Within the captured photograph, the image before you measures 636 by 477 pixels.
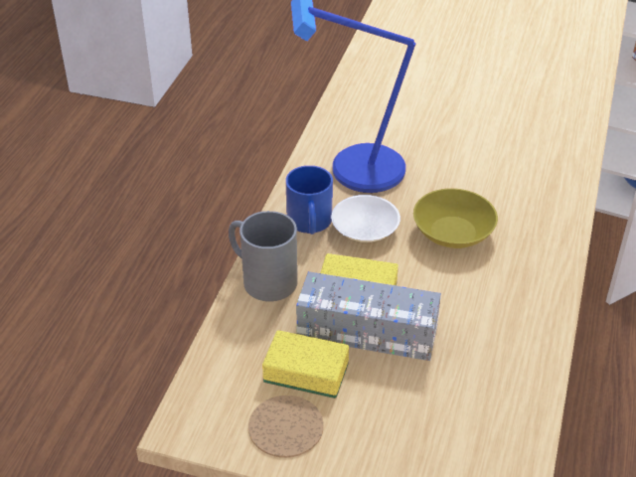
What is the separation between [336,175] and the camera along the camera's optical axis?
5.665ft

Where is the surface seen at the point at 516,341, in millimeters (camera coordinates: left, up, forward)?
(-285, -148, 1466)

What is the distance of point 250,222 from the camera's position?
1.509 metres

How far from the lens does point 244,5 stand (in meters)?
3.979

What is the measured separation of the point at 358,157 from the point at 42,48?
233.6cm

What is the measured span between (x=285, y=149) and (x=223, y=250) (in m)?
0.509

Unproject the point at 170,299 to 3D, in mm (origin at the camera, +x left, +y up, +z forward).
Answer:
(404, -167, 2795)

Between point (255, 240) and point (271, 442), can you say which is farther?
point (255, 240)

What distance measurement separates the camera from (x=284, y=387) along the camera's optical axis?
1.402 m

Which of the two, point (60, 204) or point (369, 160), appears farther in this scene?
point (60, 204)

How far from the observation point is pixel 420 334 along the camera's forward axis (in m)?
1.406

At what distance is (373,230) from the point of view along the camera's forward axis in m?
1.638

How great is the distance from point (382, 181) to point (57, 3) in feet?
6.461

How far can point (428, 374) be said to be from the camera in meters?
1.421

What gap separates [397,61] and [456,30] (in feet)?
0.566

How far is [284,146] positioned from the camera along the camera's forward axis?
3306 mm

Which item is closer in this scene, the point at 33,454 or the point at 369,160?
the point at 369,160

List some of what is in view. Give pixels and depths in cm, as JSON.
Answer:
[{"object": "bowl", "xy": [366, 218], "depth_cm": 165.9}, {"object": "box", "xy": [369, 315], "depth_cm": 141.0}]
